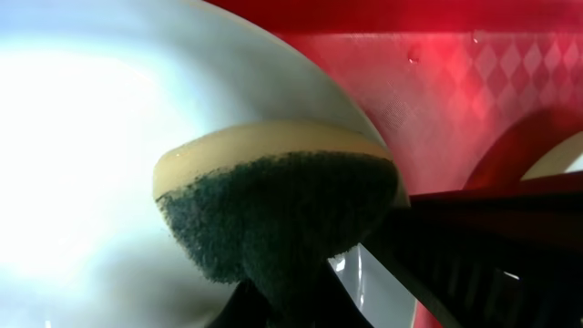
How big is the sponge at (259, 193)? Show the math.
Real size ≈ 5.0 cm
Edge pixels: (176, 149), (355, 244)
Apparent size = √((355 − 176)² + (244 − 149)²) = 203 px
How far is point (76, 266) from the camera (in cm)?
7.3
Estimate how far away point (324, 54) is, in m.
0.10
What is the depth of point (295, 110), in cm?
7.7
